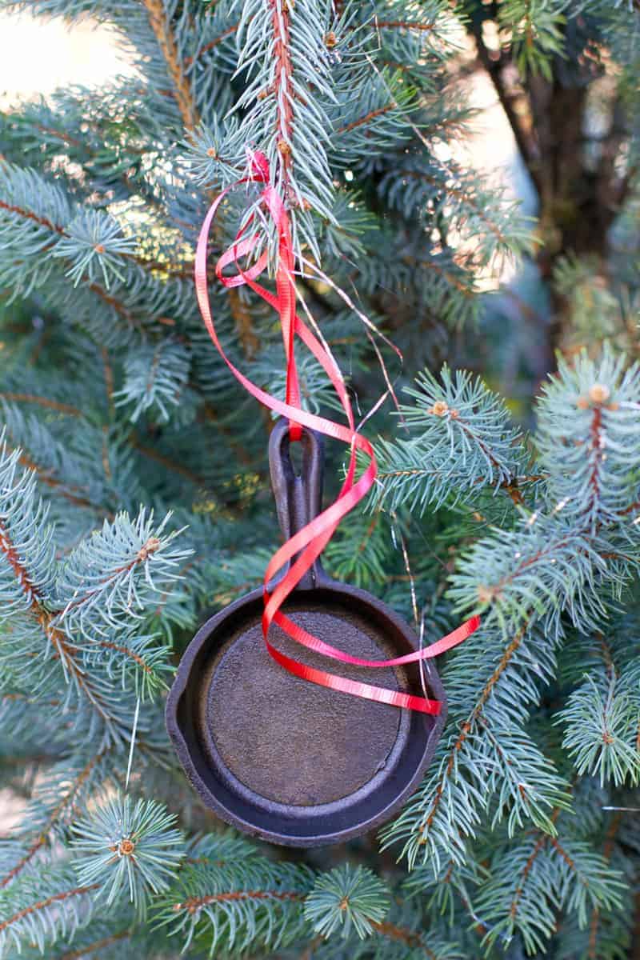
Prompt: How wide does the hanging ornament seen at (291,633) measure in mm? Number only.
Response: 104

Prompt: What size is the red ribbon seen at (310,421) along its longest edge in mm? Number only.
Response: 189

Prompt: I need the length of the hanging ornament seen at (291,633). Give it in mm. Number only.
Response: 249

